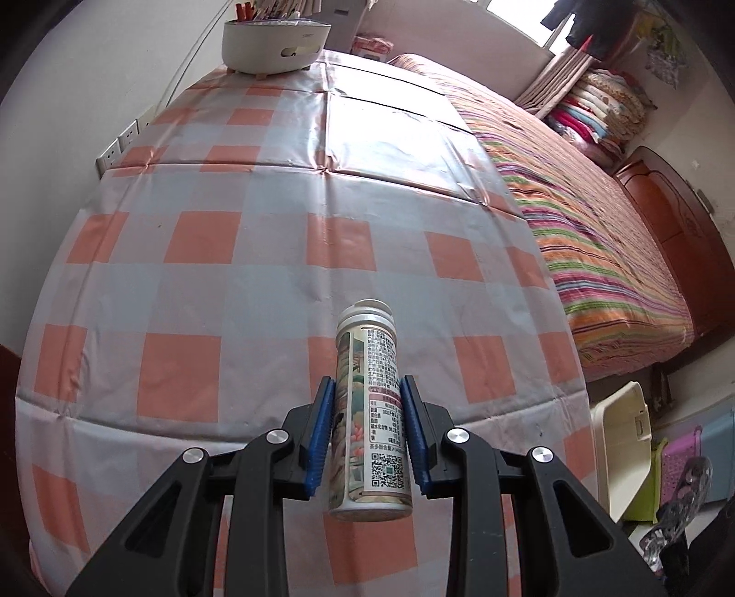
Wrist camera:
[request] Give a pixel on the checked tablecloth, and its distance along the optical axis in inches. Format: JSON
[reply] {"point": [221, 285], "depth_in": 7}
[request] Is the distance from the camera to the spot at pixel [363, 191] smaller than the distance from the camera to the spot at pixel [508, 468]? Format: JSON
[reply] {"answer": false}
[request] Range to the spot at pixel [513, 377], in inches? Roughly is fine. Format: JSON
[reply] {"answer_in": 8}
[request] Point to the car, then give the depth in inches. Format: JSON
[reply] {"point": null, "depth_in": null}
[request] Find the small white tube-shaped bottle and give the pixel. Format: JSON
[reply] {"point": [368, 413]}
